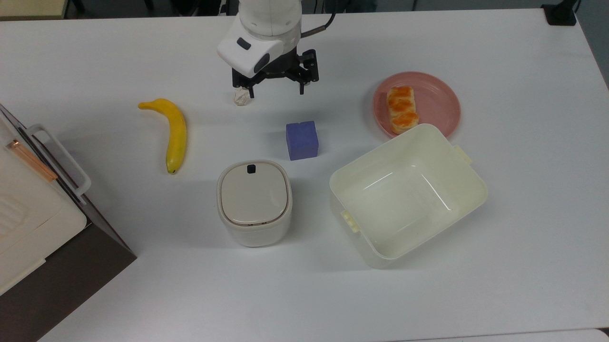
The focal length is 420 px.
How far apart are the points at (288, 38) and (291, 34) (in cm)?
0.7
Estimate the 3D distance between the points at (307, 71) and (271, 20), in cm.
20.3
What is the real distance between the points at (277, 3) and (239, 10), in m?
0.082
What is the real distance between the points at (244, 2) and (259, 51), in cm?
7.0
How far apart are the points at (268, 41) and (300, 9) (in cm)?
6.5
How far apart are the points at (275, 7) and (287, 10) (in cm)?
2.5
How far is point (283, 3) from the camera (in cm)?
53.0
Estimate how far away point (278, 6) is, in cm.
53.0
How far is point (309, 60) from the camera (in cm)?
70.3
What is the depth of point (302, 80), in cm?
74.7
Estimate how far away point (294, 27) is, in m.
0.585
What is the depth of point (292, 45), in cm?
61.9
